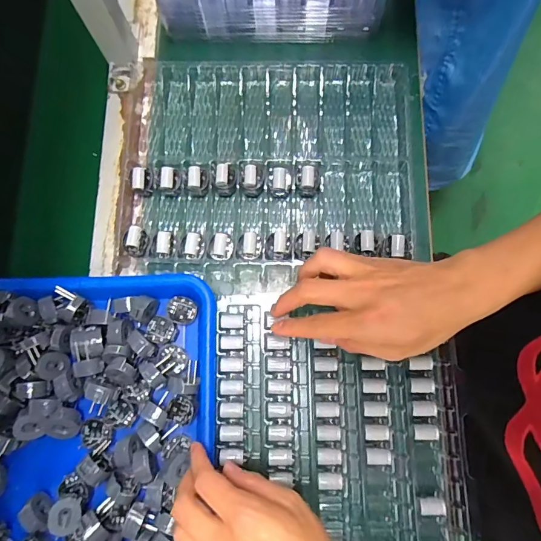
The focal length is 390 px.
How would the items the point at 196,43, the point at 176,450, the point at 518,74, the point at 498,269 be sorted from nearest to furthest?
the point at 498,269
the point at 176,450
the point at 196,43
the point at 518,74

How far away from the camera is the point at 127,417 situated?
34.9cm

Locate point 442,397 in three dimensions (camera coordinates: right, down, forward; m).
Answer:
(0.155, 0.114, 0.348)

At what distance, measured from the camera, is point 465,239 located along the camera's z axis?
1167 mm

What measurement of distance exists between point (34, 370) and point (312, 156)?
0.335 metres

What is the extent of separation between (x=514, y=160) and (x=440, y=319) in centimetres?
133.1

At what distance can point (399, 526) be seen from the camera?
13.03 inches

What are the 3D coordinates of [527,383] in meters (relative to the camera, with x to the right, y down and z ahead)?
(0.188, 0.083, 0.284)

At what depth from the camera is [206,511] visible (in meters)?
0.268

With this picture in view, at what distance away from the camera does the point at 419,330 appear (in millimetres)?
280

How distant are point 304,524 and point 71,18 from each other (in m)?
0.510

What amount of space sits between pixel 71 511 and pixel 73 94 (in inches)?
17.09

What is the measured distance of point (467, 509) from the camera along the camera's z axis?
32.9 centimetres

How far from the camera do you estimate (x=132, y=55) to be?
42.5 centimetres

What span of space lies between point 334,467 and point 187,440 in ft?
0.431

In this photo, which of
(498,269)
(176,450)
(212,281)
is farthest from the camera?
(212,281)

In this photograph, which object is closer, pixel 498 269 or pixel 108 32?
pixel 498 269

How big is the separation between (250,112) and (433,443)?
368 millimetres

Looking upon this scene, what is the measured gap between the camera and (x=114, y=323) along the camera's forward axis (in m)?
0.354

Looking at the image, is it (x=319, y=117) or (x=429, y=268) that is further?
(x=319, y=117)

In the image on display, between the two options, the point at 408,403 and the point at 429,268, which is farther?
the point at 408,403

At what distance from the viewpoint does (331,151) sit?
0.408 m

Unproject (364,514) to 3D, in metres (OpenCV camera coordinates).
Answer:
(0.081, 0.209, 0.332)
